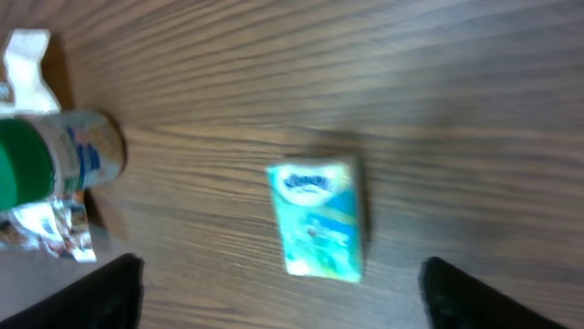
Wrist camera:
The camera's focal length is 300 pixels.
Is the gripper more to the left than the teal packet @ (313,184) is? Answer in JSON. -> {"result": true}
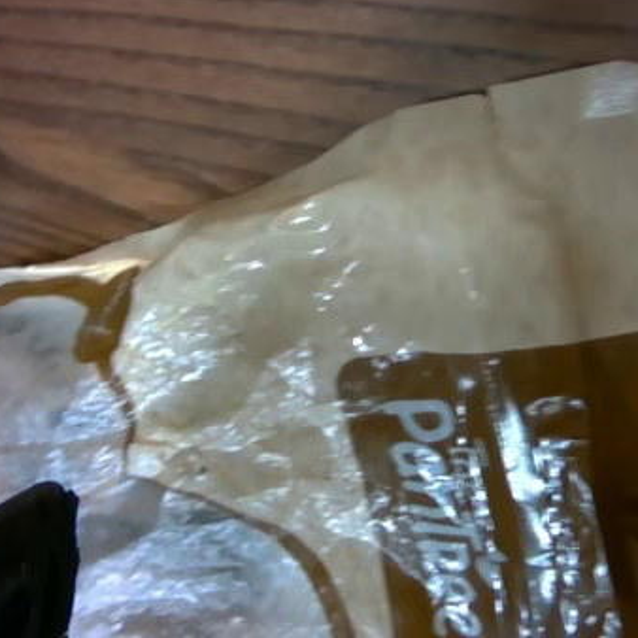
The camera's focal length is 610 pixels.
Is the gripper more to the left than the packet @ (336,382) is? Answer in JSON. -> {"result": false}
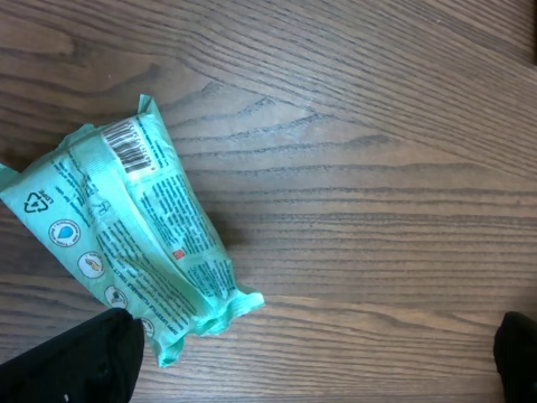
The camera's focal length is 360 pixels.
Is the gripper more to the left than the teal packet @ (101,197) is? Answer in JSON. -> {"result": false}
